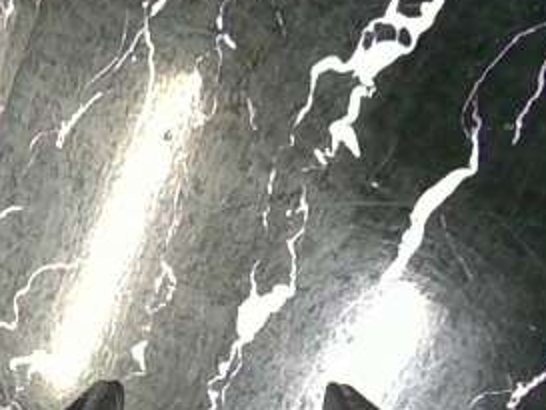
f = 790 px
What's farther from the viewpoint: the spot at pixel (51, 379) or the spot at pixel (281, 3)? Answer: spot at pixel (51, 379)
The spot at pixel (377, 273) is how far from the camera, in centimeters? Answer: 27.2
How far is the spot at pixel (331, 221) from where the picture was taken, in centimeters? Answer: 27.4
